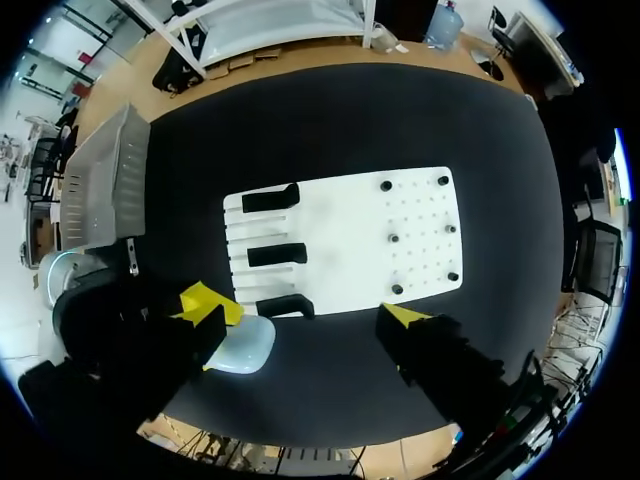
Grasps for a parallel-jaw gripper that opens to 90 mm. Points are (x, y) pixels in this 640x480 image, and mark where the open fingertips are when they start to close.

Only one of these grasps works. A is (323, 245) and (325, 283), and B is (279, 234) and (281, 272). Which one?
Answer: B

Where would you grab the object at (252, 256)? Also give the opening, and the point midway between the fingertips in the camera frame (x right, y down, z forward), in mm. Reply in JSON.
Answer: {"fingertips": [[277, 234], [282, 271]], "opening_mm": 42, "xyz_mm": [-31, 23, 236]}

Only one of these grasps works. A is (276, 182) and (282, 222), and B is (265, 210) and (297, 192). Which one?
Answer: A

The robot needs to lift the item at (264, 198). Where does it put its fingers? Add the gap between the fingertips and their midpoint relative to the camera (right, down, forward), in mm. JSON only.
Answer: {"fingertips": [[273, 184], [277, 220]], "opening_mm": 42, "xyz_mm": [-38, -36, 242]}

